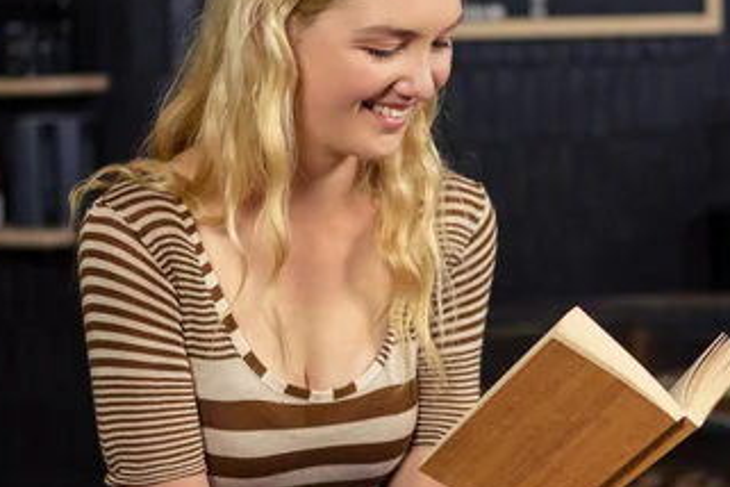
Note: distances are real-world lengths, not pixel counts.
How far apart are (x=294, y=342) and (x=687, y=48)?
401 centimetres

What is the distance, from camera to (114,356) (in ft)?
6.53

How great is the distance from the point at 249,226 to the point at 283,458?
0.25 meters

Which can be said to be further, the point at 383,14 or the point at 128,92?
the point at 128,92

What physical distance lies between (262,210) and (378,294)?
165mm

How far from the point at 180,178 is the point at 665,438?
0.66 meters

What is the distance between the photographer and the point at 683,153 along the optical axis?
19.5 ft

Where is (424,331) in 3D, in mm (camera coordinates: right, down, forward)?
(64, 94, 2124)

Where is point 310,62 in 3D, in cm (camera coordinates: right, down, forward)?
(-5, -18, 199)

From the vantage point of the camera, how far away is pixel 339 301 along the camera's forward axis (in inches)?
83.6

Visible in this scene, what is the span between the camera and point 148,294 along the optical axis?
6.56 feet

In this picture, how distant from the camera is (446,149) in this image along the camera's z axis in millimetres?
5523

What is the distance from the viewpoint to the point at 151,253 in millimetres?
2014

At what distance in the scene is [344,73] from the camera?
1960 millimetres

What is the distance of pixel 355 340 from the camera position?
2.11m

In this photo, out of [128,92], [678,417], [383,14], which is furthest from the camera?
[128,92]

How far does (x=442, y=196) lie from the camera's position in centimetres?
220

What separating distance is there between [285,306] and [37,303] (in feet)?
11.4

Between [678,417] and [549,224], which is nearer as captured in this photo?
[678,417]

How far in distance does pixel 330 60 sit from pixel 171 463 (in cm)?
43

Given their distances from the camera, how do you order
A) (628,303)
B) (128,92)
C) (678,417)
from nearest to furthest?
1. (678,417)
2. (628,303)
3. (128,92)

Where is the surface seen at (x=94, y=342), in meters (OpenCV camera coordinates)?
(-0.27, 0.10, 2.01)

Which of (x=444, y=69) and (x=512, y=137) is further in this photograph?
(x=512, y=137)
